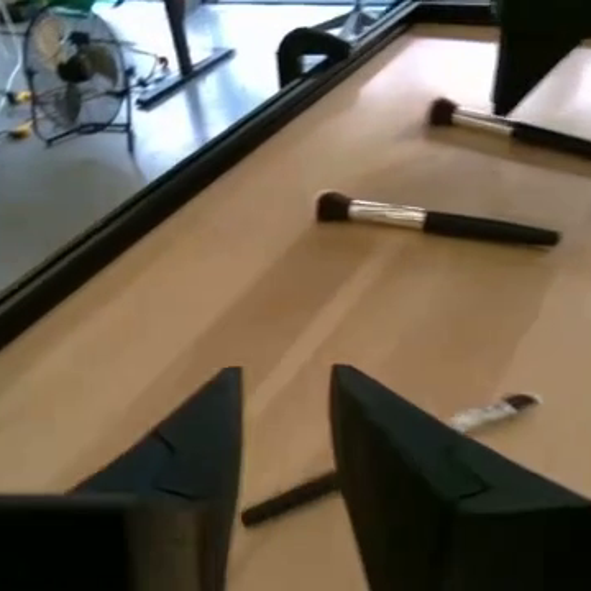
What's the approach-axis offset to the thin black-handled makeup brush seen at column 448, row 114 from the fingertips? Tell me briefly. Approx. 35.0 centimeters.
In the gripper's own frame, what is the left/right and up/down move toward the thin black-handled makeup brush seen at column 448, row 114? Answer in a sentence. That's 16.0 centimeters to the right and 5.1 centimeters up.
